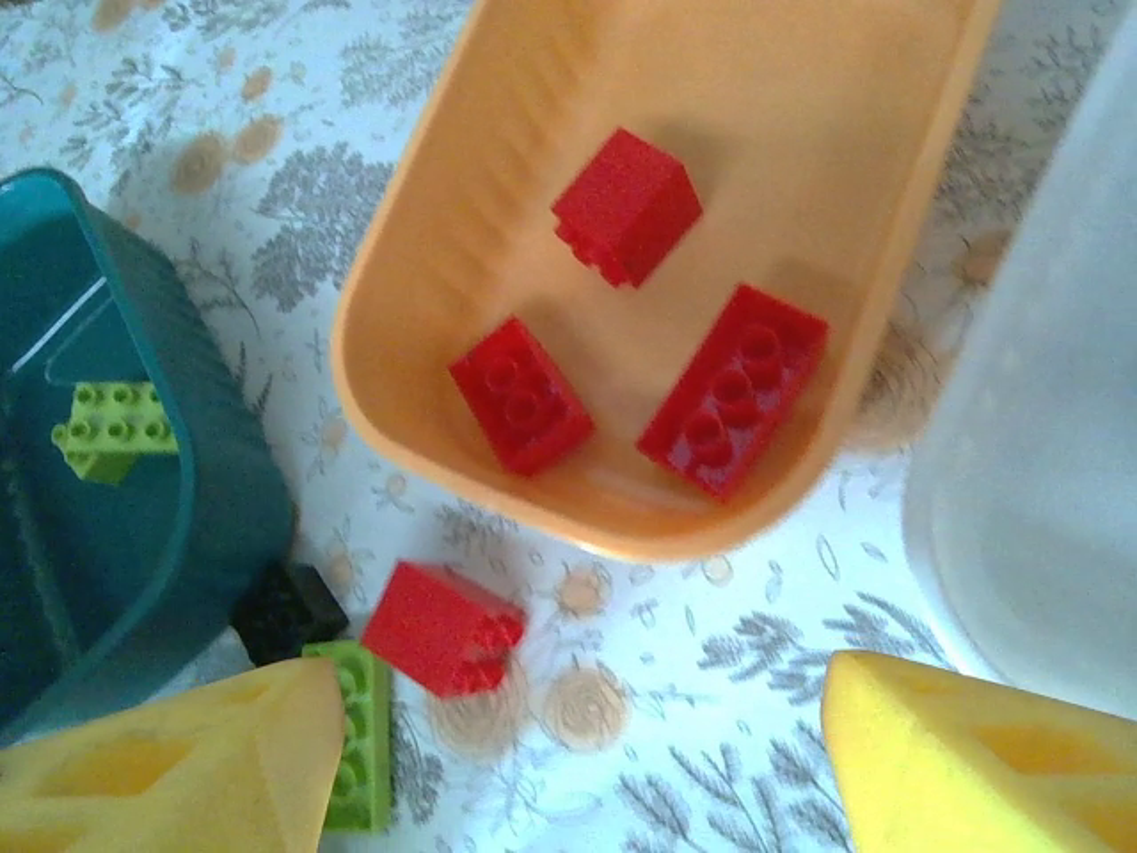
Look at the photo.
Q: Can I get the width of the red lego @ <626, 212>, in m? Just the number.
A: 0.042
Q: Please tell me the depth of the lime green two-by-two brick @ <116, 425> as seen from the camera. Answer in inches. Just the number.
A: 12.1
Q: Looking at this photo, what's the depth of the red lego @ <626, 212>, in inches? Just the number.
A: 9.2
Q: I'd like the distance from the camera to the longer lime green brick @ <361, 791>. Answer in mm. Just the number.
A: 241
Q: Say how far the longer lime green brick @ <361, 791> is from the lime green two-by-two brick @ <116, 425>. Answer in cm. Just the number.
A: 19.4
